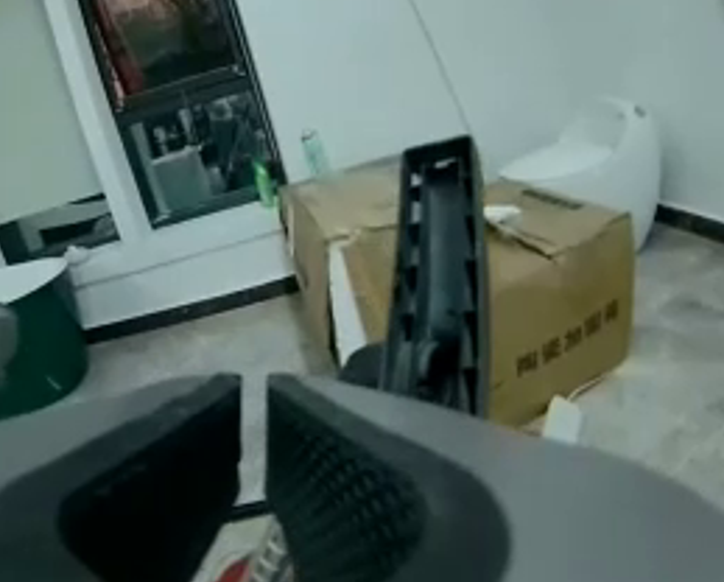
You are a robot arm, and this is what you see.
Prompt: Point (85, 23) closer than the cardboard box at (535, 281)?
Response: no

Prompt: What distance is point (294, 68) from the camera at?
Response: around 163 cm

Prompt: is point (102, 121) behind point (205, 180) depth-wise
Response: no

